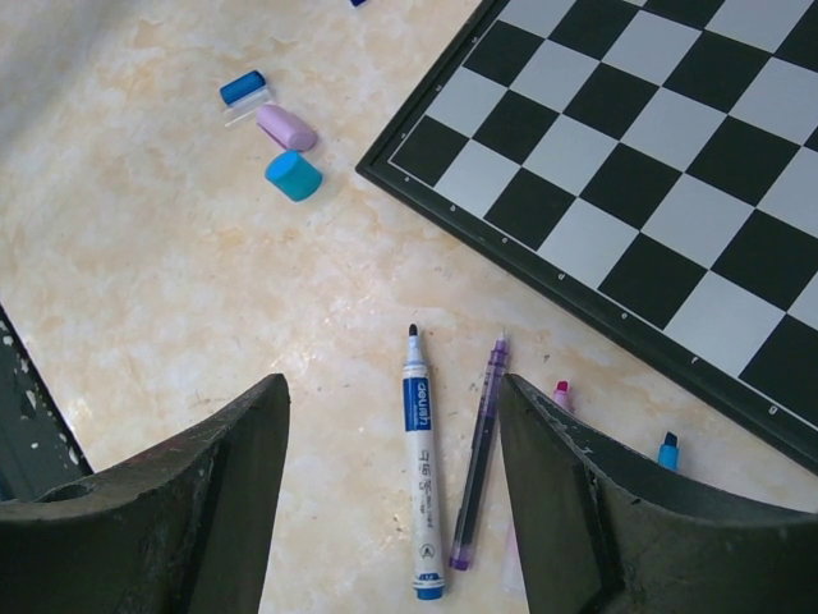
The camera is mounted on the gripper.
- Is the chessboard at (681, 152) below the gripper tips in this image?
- No.
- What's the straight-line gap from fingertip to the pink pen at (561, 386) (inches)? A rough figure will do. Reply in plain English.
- The pink pen at (561, 386) lies roughly 6 in from the fingertips.
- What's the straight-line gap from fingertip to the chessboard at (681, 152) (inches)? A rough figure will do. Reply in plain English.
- The chessboard at (681, 152) lies roughly 8 in from the fingertips.
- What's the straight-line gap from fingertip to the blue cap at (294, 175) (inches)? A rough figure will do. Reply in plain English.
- The blue cap at (294, 175) lies roughly 9 in from the fingertips.
